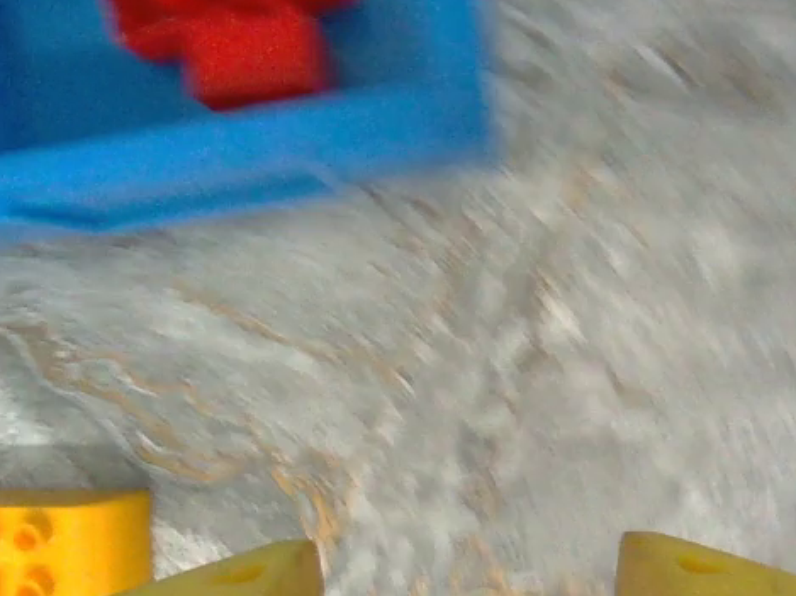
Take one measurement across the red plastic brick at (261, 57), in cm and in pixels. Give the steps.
Real span ≈ 3.6 cm
Endpoints: (185, 67), (325, 49)
Span in the image = √((325 − 185)² + (67 − 49)²) = 141 px
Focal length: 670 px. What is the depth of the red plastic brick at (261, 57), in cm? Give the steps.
Depth = focal length × real span ÷ span in the image = 670 × 3.6 ÷ 141 = 17.1 cm
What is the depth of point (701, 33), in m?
0.20
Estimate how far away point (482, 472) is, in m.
0.20
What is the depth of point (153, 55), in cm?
18.7
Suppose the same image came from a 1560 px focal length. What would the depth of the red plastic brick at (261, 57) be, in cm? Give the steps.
Depth = focal length × real span ÷ span in the image = 1560 × 3.6 ÷ 141 = 39.8 cm
